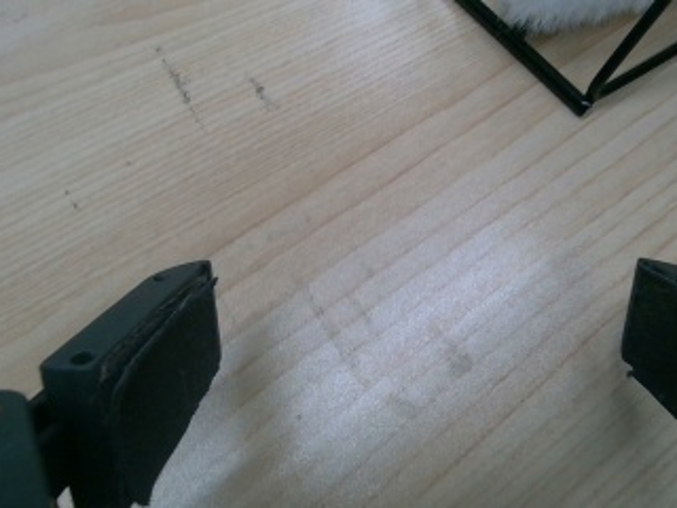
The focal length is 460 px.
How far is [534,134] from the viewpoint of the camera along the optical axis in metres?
0.13

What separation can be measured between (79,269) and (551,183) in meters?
0.13

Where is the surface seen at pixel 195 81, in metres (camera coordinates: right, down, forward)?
(-0.046, -0.056, 0.153)

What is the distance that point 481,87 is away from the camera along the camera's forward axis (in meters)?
0.14

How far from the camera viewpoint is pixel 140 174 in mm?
141

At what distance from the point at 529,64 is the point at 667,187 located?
0.178ft

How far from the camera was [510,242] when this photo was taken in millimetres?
118

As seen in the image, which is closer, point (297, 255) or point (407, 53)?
point (297, 255)

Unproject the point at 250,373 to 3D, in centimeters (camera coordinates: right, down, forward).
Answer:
(-2.1, 2.9, 11.4)

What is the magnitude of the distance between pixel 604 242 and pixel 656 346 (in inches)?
1.67

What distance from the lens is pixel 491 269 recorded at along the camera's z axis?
116 mm

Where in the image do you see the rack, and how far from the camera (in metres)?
[584,102], 0.129 metres

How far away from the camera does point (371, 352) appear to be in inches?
4.41

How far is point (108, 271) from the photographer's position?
0.426ft

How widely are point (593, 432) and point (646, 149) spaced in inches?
3.18

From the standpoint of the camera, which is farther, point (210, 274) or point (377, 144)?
point (377, 144)

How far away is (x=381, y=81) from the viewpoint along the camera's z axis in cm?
14.5

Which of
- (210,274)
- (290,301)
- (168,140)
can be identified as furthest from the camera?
(168,140)
